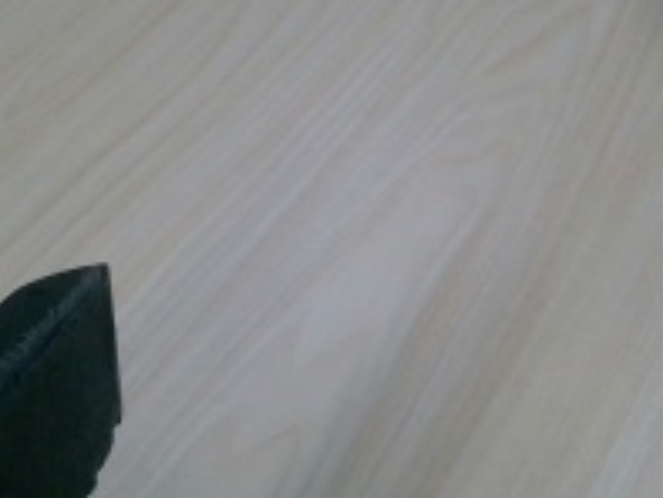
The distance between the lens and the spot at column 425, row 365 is 25.0 cm.
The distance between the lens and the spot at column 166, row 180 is 29.3 cm.
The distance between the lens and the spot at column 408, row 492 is 22.8 cm.
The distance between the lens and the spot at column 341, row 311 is 26.1 cm.
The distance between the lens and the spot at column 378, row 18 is 33.9 cm.
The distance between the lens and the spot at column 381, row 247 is 27.5 cm.
